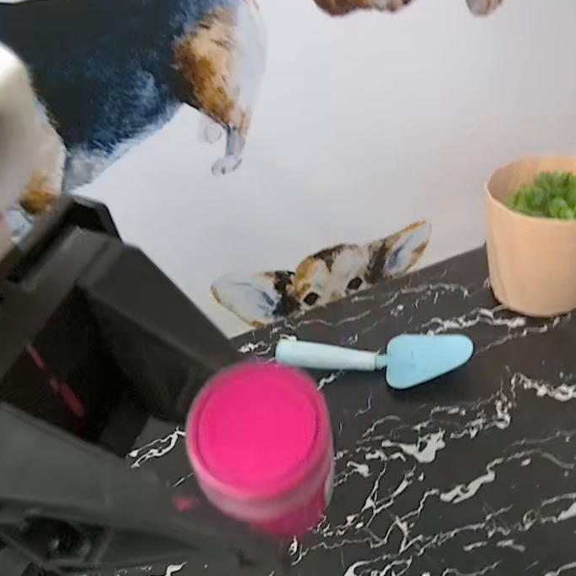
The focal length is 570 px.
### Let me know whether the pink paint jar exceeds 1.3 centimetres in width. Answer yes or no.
yes

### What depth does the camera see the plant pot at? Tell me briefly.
The plant pot lies at roughly 55.2 centimetres from the camera.

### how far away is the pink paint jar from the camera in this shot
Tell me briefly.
The distance from the camera to the pink paint jar is 12.1 centimetres.

